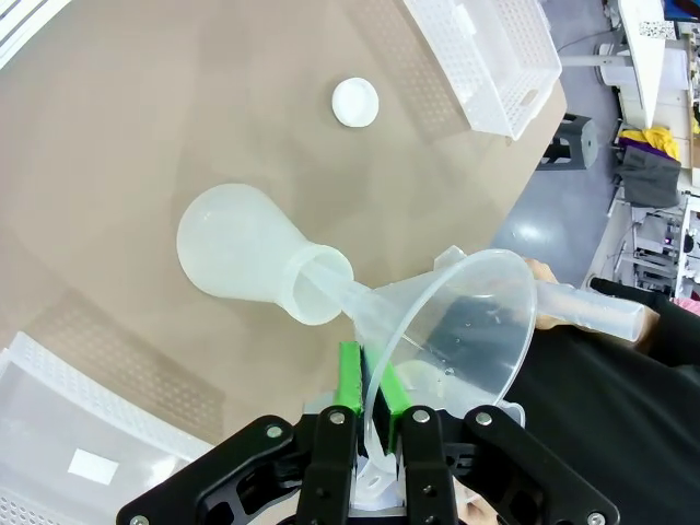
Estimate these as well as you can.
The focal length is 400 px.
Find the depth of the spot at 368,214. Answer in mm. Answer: Around 454 millimetres.
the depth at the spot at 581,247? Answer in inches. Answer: Around 112 inches.
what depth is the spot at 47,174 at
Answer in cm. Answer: Around 25 centimetres.
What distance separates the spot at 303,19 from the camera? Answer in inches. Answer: Around 14 inches.
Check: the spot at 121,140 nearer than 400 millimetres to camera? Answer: Yes.
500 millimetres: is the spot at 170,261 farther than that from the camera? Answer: No.
